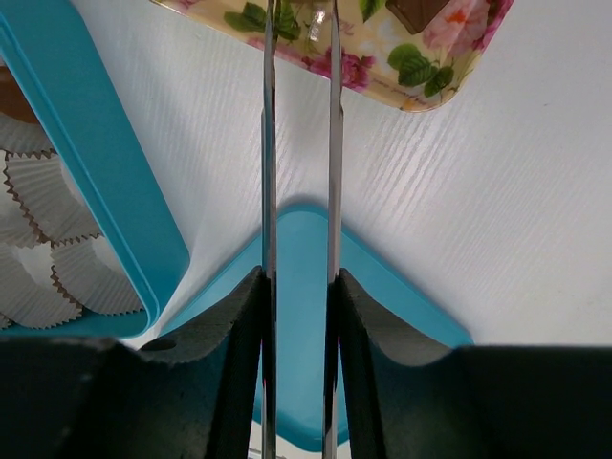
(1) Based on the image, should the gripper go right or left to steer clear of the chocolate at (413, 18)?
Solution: left
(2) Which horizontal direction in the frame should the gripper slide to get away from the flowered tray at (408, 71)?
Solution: left
